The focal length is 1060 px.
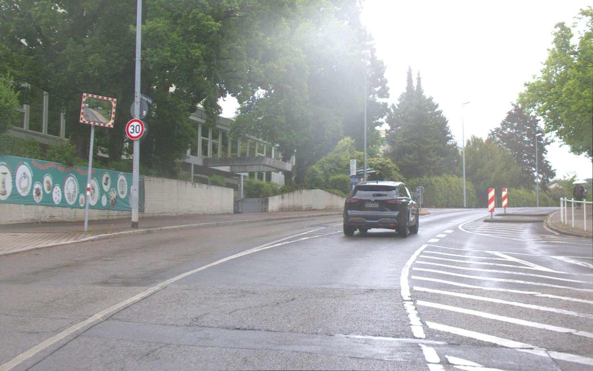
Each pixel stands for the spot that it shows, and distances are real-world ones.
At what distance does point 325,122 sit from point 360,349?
170 ft

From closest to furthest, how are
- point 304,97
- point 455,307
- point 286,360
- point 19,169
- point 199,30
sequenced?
point 286,360 → point 455,307 → point 19,169 → point 199,30 → point 304,97

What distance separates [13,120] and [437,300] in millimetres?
21255

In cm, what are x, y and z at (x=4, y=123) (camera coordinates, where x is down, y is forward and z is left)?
(-170, 3118, 853)

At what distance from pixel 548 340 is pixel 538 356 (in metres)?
0.94

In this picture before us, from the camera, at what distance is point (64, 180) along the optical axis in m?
34.6

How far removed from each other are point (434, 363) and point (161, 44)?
26293 millimetres

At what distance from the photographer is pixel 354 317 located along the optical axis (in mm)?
11212

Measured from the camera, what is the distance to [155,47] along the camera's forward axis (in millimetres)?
33320

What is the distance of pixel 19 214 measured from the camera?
1255 inches

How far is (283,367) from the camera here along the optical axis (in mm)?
8220

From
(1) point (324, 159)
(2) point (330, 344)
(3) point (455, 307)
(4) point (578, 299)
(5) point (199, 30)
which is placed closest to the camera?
(2) point (330, 344)

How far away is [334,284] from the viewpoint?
598 inches

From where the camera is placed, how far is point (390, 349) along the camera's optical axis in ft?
30.1

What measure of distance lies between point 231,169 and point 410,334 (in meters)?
46.7

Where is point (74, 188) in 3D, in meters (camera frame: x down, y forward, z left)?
(0.21, 35.24, 7.31)

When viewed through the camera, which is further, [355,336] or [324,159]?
[324,159]

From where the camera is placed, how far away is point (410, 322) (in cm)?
1091

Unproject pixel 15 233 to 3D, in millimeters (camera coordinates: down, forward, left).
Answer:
(1239, 25619, 6754)

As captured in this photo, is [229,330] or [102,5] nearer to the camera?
[229,330]

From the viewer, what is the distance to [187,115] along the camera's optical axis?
146ft

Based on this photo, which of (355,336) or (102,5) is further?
(102,5)

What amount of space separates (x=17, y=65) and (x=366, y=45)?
102 ft
